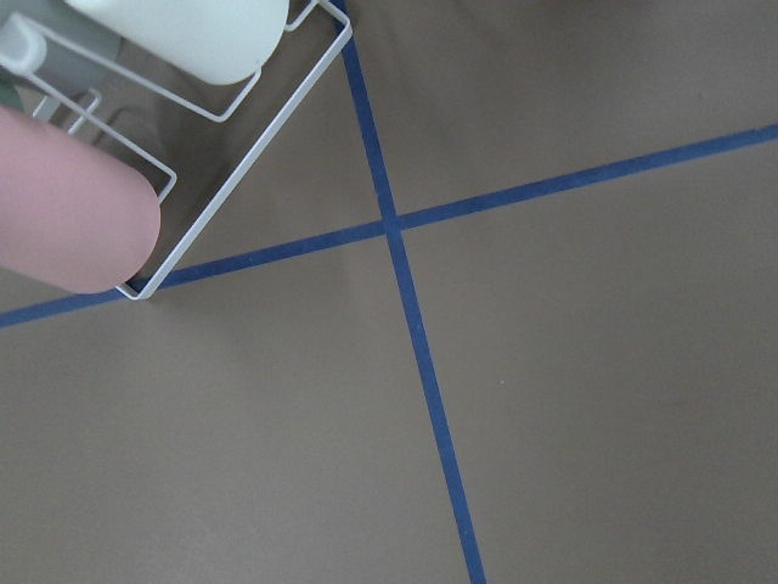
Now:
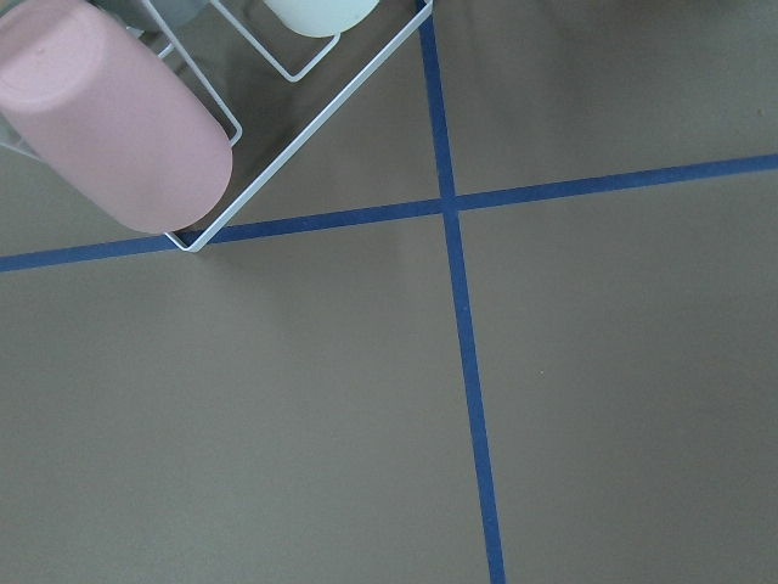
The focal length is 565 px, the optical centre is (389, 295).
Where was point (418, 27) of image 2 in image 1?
[341, 51]
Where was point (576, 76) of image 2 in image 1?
[506, 80]
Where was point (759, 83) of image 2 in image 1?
[695, 65]
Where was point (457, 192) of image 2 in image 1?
[398, 212]
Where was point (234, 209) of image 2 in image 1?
[178, 254]
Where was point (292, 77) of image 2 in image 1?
[219, 117]
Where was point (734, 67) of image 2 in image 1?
[668, 52]
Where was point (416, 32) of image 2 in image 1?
[339, 56]
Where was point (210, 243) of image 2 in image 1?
[160, 289]
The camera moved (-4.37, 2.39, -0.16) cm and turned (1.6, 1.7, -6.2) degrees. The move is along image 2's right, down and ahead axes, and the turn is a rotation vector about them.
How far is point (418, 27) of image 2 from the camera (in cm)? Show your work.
Same point in image 1: (341, 51)
Lens distortion: small
Without the rotation = (341, 51) rotated by (-1.6, -1.7, 6.2) degrees = (350, 64)
Disparity in x = 350 - 418 = -68 px
Pixels from centre = 350 - 389 = -39 px
Depth = (focal length * move right - pixels from centre * move ahead) / disparity = (565 * (-4.37) - (-39) * (-0.16)) / (-68) = (-2469.05 - 6.24) / (-68) = -2475.29 / (-68) = 36.4 cm
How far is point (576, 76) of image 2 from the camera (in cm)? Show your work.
Same point in image 1: (506, 80)
Lens distortion: small
Without the rotation = (506, 80) rotated by (-1.6, -1.7, 6.2) degrees = (509, 112)
Disparity in x = 509 - 576 = -67 px
Pixels from centre = 509 - 389 = 120 px
Depth = (focal length * move right - pixels from centre * move ahead) / disparity = (565 * (-4.37) - 120 * (-0.16)) / (-67) = (-2469.05 - (-19.2)) / (-67) = -2449.85 / (-67) = 36.6 cm
